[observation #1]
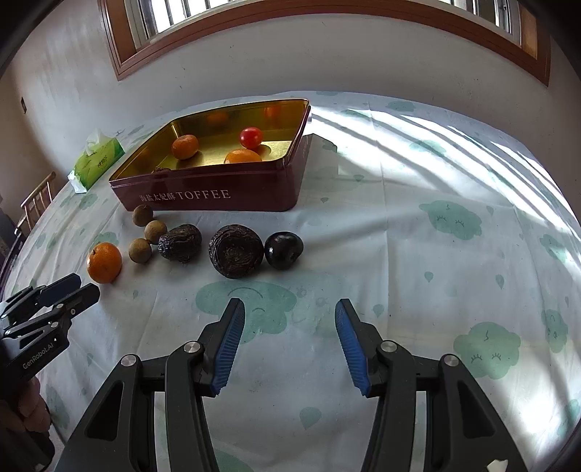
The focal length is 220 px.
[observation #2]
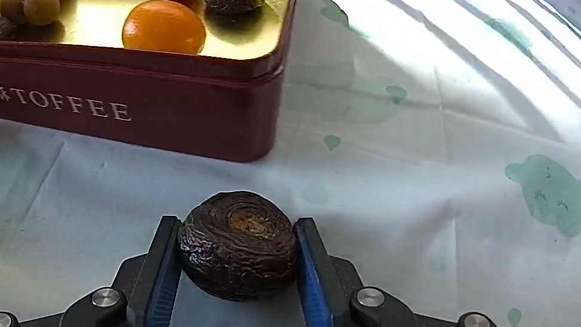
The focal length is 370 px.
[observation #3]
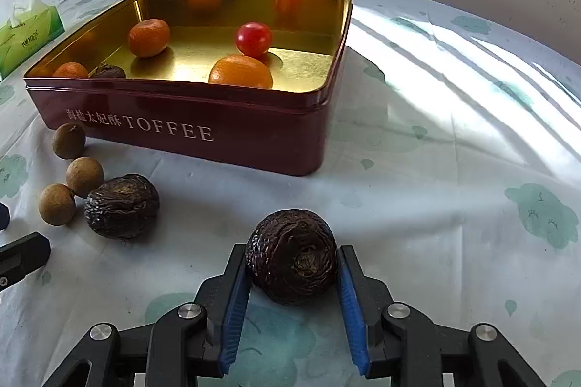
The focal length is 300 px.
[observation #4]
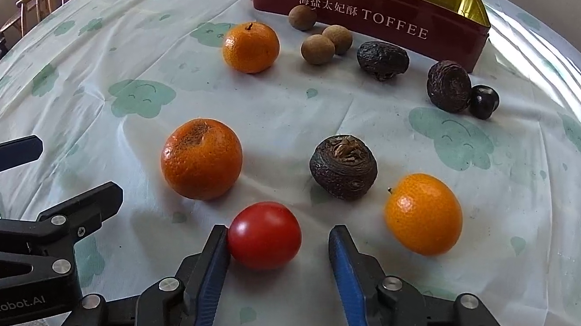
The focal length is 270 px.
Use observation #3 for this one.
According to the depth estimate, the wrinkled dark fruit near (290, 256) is 4.1 inches from the camera.
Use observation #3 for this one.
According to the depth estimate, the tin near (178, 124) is 5.9 inches from the camera.
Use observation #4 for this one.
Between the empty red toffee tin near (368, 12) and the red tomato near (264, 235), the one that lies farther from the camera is the empty red toffee tin.
